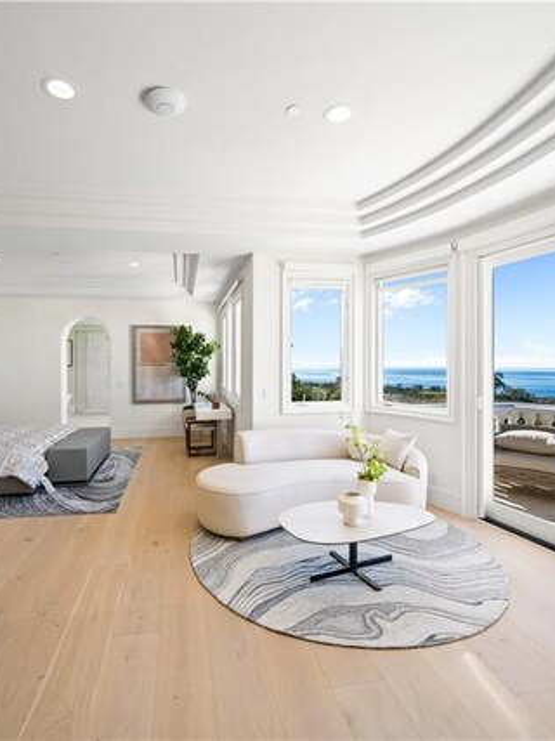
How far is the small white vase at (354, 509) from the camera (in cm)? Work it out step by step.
Endpoints: (352, 491), (352, 526)
Physical size ≈ 22.3 cm
Apparent size = 526 − 491 = 35 px
Focal length ≈ 390 px
Depth = focal length × physical size / apparent size = 390 × 22.3 / 35 = 248.5 cm
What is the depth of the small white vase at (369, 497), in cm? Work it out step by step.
Endpoints: (370, 480), (366, 517)
Physical size ≈ 24.8 cm
Apparent size = √((370 − 366)² + (517 − 480)²) = 37 px
Depth = focal length × physical size / apparent size = 390 × 24.8 / 37 = 261.4 cm
